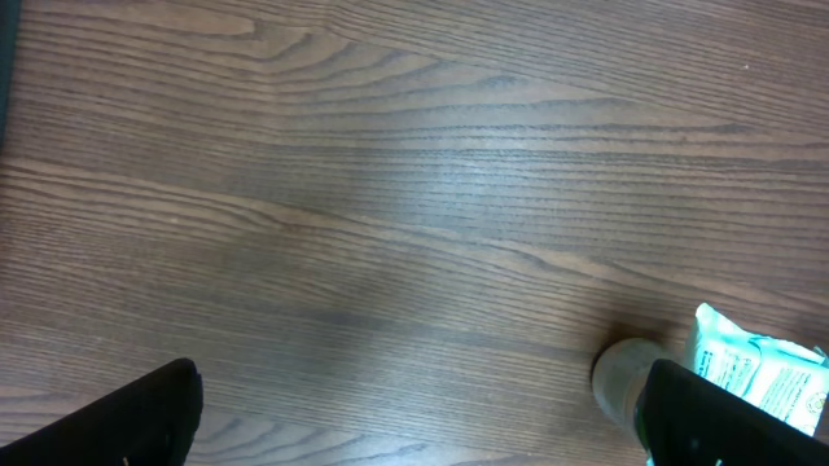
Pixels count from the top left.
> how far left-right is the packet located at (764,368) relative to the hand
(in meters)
0.182m right to line up with the packet located at (764,368).
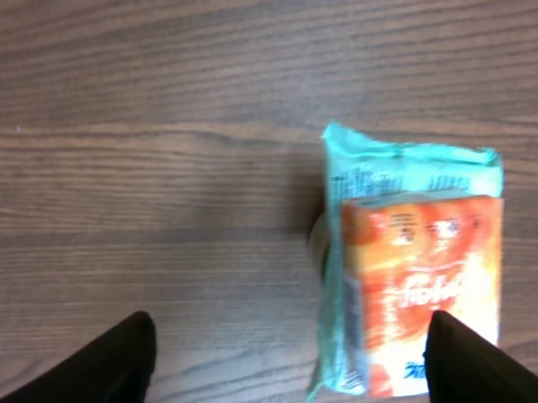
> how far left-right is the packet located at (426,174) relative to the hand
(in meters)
0.058m right to line up with the packet located at (426,174).
